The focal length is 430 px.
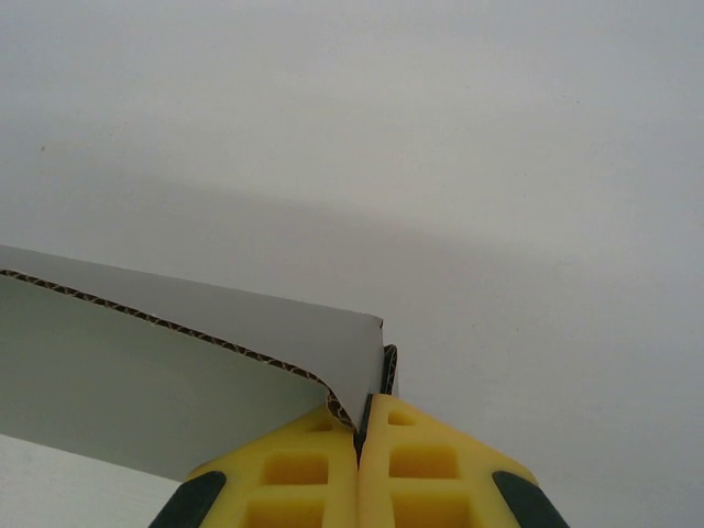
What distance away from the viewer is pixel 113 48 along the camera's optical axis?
32.7cm

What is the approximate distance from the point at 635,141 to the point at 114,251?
0.309m

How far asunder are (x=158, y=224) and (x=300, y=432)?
21.2 centimetres

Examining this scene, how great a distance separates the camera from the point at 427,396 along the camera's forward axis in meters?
0.198

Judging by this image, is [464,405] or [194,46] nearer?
[464,405]

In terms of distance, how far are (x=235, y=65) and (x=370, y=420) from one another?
295 mm

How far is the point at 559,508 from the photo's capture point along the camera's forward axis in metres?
0.174

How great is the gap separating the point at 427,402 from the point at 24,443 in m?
0.193

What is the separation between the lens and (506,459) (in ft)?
0.221

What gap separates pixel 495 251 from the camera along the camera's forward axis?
226 mm

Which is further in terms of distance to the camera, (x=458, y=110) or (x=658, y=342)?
(x=458, y=110)

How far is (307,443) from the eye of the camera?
0.240 ft

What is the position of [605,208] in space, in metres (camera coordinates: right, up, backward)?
(0.136, 0.030, -0.231)

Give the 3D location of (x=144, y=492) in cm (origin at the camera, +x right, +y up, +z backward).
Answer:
(-9.4, -10.3, -19.1)

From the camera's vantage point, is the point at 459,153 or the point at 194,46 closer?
the point at 459,153

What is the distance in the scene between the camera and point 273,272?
232mm

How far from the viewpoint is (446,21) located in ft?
1.001
